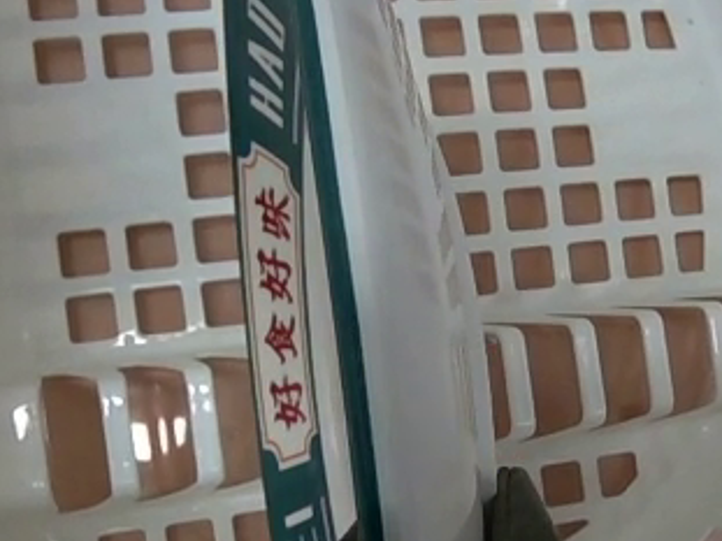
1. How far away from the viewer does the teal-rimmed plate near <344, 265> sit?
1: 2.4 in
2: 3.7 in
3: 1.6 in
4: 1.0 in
2: 3.7 in
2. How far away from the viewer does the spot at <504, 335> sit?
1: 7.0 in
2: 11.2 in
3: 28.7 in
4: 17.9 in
2: 11.2 in
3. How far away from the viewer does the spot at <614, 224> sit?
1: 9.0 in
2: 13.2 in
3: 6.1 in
2: 13.2 in
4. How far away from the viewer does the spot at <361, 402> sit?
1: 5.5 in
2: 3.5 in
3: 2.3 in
2: 3.5 in
